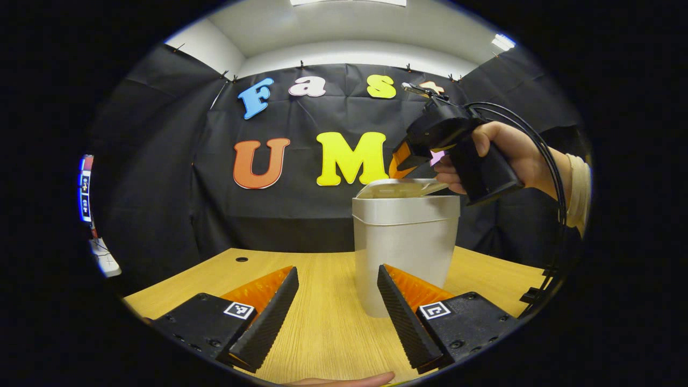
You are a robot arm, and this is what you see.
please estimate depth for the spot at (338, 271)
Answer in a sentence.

From the look of it, the spot at (338, 271) is 515 mm from the camera.

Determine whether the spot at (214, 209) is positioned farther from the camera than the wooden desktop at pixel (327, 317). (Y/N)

Y

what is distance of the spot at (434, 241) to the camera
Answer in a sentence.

Along the camera's viewing axis, the spot at (434, 241) is 243 mm out.

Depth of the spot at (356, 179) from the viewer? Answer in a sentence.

The range from the camera to the spot at (356, 179) is 762 mm.

